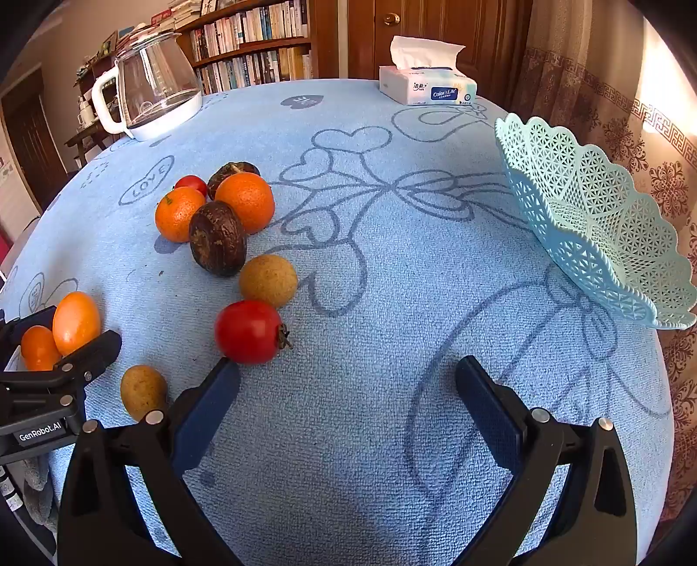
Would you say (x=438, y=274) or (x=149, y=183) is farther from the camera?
(x=149, y=183)

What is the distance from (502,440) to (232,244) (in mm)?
140

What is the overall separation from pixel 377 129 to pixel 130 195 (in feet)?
0.889

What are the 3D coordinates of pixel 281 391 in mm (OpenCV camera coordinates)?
(-27, 45, 105)

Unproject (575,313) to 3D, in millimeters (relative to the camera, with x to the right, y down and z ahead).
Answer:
(143, 17, 120)

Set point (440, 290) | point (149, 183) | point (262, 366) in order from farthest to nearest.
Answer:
1. point (149, 183)
2. point (440, 290)
3. point (262, 366)

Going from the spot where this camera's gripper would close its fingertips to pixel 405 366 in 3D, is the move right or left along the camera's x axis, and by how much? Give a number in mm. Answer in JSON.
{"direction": "right", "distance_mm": 25}

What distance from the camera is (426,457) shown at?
0.087 metres

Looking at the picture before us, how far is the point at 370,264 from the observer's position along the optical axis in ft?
0.467

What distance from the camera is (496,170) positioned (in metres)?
0.203

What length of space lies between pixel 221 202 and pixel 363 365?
0.107 metres

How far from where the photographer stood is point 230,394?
96 millimetres

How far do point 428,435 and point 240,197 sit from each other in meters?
0.149

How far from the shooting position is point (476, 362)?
97mm

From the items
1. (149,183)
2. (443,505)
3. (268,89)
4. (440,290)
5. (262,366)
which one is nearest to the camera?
(443,505)

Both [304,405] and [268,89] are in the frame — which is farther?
[268,89]

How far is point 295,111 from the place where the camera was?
0.938 feet

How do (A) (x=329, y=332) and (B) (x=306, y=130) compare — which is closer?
(A) (x=329, y=332)

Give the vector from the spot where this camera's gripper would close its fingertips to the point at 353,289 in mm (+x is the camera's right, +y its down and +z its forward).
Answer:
(3, -35, 4)

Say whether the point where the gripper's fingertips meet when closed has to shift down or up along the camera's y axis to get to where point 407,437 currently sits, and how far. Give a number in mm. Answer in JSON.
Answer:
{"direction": "down", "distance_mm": 24}

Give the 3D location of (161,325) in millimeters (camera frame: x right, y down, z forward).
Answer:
(-103, 22, 123)

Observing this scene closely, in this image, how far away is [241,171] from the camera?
0.552 feet

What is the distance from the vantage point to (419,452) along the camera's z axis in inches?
3.49

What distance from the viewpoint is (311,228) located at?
6.29 inches

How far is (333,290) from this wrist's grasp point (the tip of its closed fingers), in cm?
3.5

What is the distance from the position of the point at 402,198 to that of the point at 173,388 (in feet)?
0.588

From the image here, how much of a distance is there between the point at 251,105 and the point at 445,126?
282 millimetres
